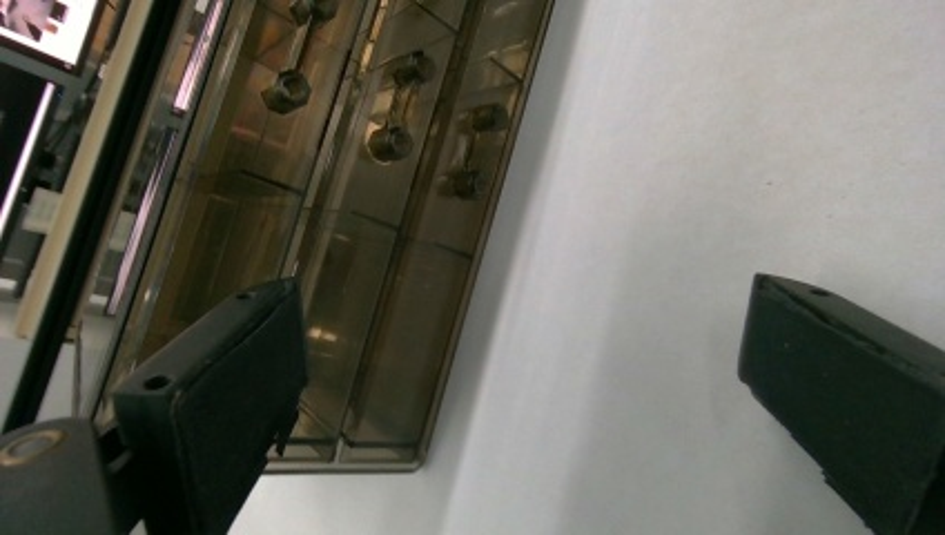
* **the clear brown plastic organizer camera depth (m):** 0.149
